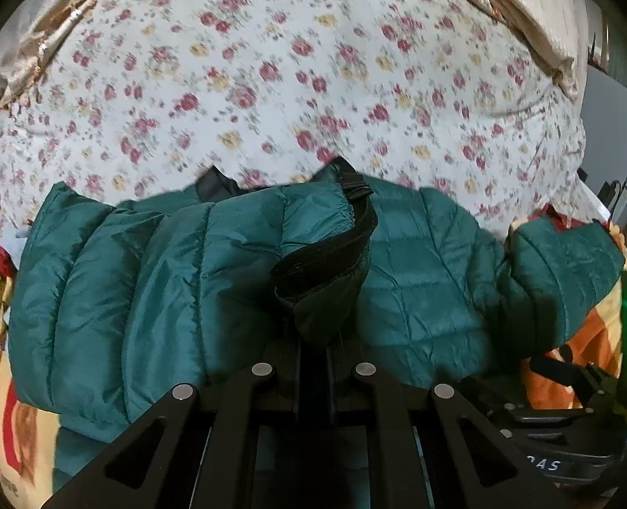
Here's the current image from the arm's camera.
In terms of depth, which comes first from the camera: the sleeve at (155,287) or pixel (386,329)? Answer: sleeve at (155,287)
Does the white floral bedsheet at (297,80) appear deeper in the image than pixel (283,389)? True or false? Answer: True
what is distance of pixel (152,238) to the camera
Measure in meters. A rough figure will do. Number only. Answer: 0.14
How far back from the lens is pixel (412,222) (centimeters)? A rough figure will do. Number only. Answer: 26
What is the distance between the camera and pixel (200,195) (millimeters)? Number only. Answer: 247
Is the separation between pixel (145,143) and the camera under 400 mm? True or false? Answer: True
